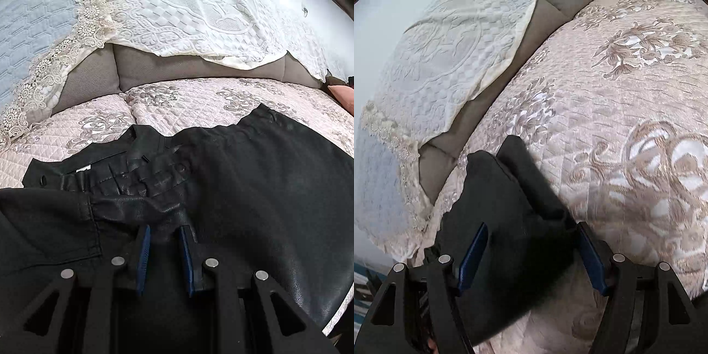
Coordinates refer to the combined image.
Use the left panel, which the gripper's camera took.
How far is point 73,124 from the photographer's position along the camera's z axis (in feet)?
0.915

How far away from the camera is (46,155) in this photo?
21.6cm

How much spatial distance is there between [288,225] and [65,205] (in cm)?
18.6

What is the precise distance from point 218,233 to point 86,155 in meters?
0.173

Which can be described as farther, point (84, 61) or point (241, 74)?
point (241, 74)

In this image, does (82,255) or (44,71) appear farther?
(44,71)

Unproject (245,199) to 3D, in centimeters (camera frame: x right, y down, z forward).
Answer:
(5.4, 1.6, 12.3)

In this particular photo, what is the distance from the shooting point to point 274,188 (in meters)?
0.131

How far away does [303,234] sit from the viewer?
101mm

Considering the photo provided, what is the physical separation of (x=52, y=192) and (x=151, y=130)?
5.64 inches

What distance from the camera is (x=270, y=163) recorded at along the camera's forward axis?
15.0 centimetres

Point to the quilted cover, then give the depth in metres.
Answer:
[193,100], 0.325 metres

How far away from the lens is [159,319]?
68 mm

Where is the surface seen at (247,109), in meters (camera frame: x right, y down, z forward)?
(0.141, -0.133, 0.293)

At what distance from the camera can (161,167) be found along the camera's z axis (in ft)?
0.523

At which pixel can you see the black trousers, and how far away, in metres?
(247, 190), 0.128 metres

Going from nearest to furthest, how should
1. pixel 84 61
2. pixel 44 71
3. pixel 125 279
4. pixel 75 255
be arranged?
1. pixel 125 279
2. pixel 75 255
3. pixel 44 71
4. pixel 84 61

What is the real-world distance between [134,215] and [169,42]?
44.1cm

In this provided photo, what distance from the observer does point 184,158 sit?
0.536 ft
